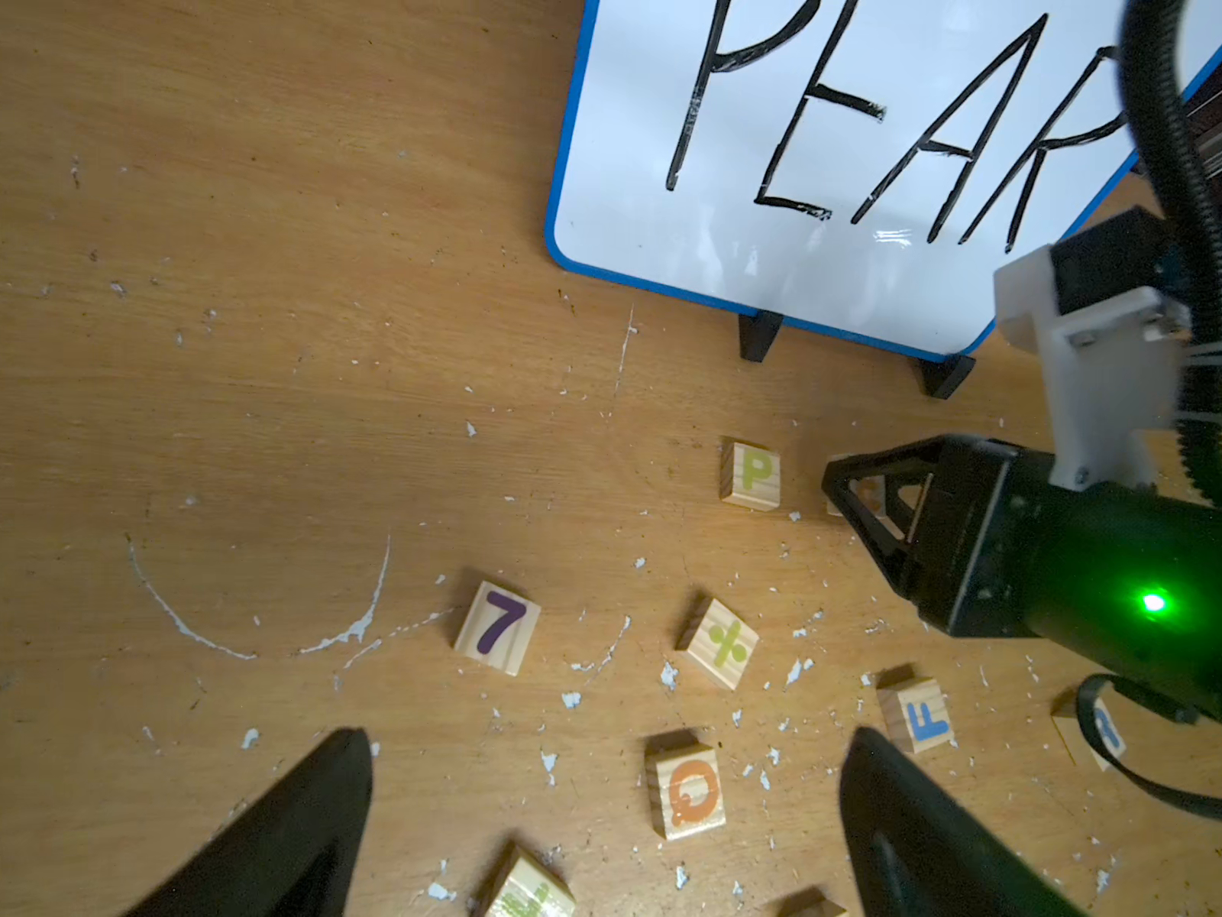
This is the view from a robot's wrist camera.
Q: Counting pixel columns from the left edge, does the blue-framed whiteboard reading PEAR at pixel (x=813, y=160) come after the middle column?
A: Yes
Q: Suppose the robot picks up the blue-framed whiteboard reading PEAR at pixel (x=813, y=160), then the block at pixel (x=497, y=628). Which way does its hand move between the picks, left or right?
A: Left
